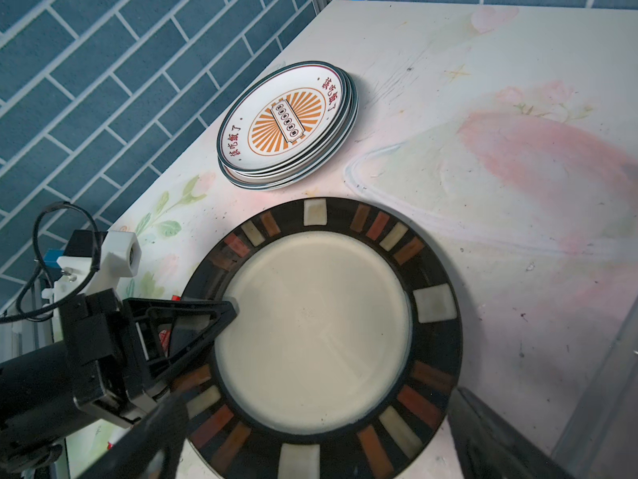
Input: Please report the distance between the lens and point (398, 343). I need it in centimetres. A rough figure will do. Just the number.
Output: 20
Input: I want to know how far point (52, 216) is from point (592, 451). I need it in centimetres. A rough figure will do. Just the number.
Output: 68
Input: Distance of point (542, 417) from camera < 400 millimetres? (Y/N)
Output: Y
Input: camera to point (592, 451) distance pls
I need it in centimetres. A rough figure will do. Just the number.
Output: 15
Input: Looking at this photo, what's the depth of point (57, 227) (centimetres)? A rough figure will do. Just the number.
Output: 45
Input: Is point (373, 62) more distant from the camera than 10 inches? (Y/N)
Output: Y
